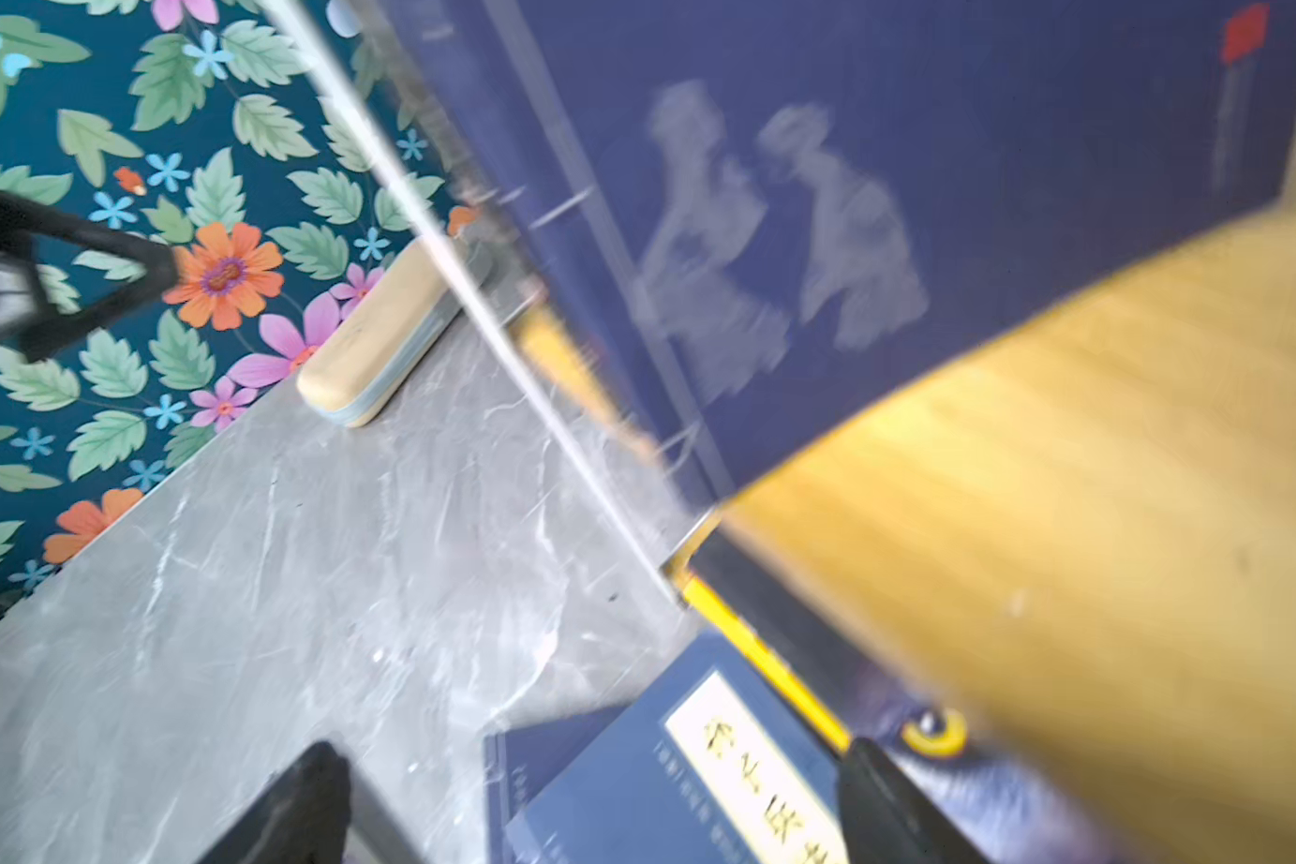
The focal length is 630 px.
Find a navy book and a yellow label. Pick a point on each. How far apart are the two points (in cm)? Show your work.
Navy book: pixel (826, 111), depth ≈ 10.6 cm
Yellow label: pixel (782, 818), depth ≈ 25.6 cm
Gap in the image plane ≈ 20.5 cm
Depth gap = 25.6 - 10.6 = 15.0 cm
Straight-line distance = sqrt(gap in the image plane^2 + depth gap^2) = sqrt(20.5^2 + 15.0^2) = 25.4 cm
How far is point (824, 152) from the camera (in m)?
0.109
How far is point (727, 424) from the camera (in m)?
0.131
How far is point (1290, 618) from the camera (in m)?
0.097
